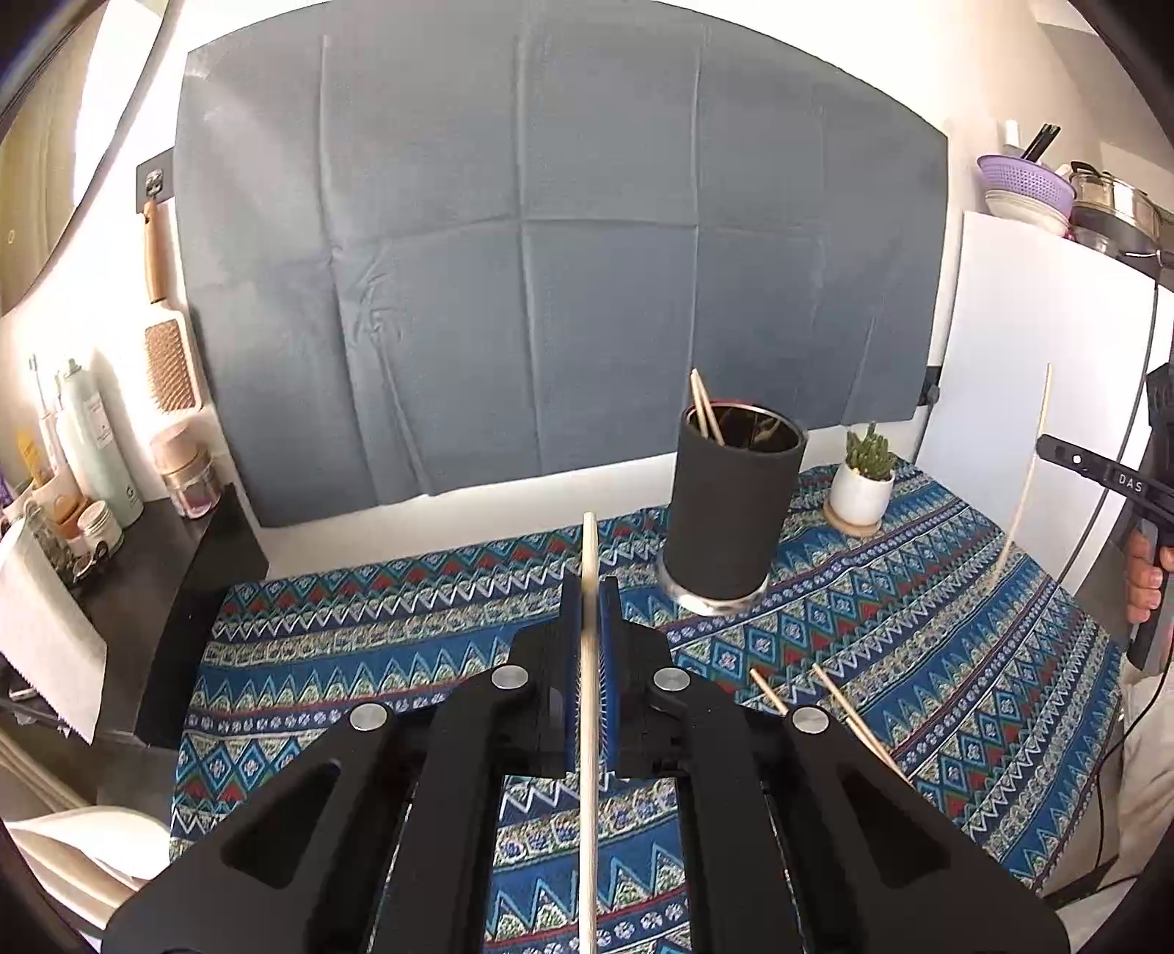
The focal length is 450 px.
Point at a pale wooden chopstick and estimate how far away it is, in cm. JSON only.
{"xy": [756, 677], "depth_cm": 32.3}
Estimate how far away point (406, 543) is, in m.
0.552
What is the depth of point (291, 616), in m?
0.363
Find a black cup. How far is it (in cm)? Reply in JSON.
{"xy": [731, 494], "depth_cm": 33.3}
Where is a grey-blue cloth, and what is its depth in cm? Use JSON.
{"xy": [470, 236], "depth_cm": 39.8}
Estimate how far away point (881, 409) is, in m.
0.730
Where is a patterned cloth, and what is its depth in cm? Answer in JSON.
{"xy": [287, 641], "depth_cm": 33.9}
